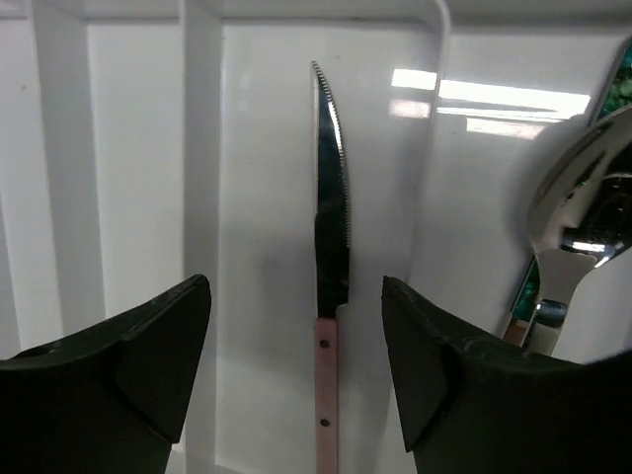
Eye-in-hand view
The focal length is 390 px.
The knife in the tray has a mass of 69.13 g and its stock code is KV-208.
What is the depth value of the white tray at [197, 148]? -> Roughly 192 mm.
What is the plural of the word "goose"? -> Geese
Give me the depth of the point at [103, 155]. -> Roughly 215 mm.
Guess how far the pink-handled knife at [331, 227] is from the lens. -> Roughly 183 mm.
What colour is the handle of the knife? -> Dull pink
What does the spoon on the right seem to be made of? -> It seems to be made of shiny metal.
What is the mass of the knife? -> 69.13 g
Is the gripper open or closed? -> The gripper is open.
